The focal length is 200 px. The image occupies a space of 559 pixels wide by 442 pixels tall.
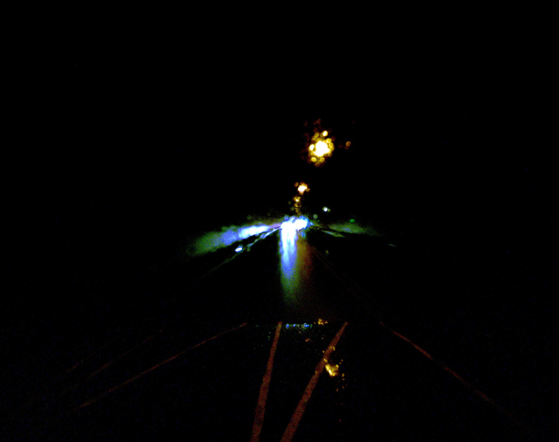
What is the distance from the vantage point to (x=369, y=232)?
15.6 metres

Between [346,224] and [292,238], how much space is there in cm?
717

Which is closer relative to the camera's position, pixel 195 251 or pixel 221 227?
pixel 195 251

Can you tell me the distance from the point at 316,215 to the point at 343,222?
25.9 meters

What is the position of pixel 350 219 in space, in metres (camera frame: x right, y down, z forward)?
(7.30, -0.40, 20.53)

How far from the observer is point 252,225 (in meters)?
21.7

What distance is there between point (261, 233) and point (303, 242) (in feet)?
33.6

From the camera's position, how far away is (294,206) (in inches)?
1799

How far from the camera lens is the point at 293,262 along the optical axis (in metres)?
8.02

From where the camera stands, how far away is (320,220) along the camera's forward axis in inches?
1636

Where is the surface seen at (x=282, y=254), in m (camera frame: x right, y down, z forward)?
(0.09, 1.60, 9.91)

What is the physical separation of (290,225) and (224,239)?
105 ft

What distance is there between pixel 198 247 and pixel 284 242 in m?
8.47

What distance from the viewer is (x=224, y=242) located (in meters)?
11.5

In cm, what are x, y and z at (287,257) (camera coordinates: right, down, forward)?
(30, 161, 920)

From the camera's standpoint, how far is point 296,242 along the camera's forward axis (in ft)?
51.0

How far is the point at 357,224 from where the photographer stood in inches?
722

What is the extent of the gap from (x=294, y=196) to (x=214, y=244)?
59.7ft

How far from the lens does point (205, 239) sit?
906 cm
